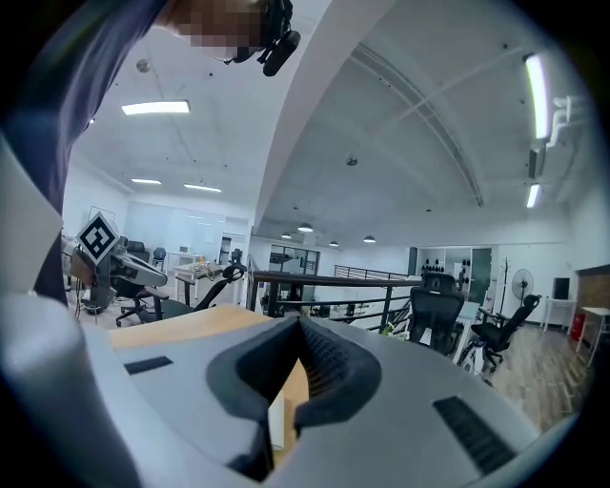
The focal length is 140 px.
How much more distant than the spot at pixel (221, 130) is the spot at pixel (350, 184)? (in feet)
about 5.0 ft
How much more distant than the spot at pixel (263, 149) is the spot at pixel (203, 200)? (in feet)
about 6.0 ft
How much more distant than the spot at pixel (430, 304) is the spot at pixel (414, 309)? (in feet)
about 0.5 ft
how far apart the spot at pixel (221, 130) and the spot at pixel (414, 309)
(in feet)
about 13.8 ft
Please tell me the depth of the spot at pixel (417, 163) as seen from the camera. (in feet)
about 7.8 ft
Estimate the real-world distance between the spot at pixel (430, 304) and the spot at pixel (350, 184). (in feet)
about 11.8 ft
